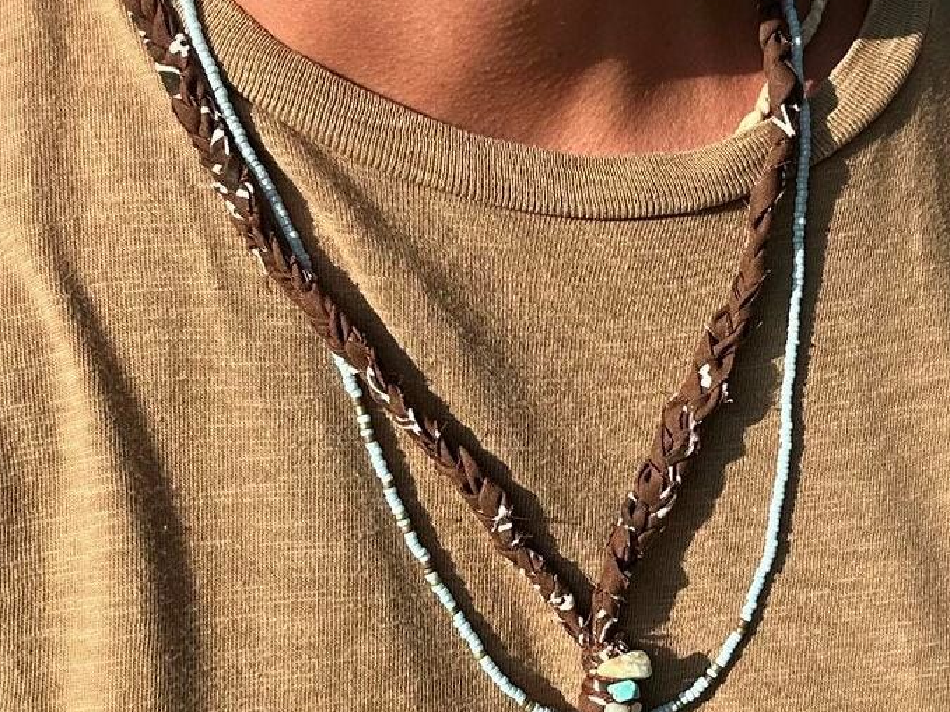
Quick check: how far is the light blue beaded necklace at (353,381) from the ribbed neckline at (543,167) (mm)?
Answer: Somewhere around 80 mm.
